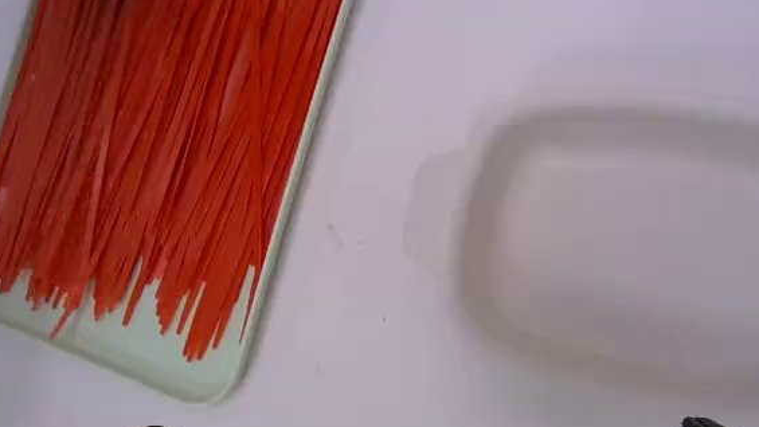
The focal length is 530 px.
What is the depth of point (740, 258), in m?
0.262
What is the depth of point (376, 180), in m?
0.321
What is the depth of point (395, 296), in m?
0.310
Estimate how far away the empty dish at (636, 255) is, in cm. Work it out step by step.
Real span: about 14.3 cm
Edges: (642, 382), (674, 111)
Apparent span = sqrt((674 - 642)^2 + (382 - 111)^2) = 273 px
Distance = focal length * real span / apparent span = 530 * 14.3 / 273 = 27.8 cm
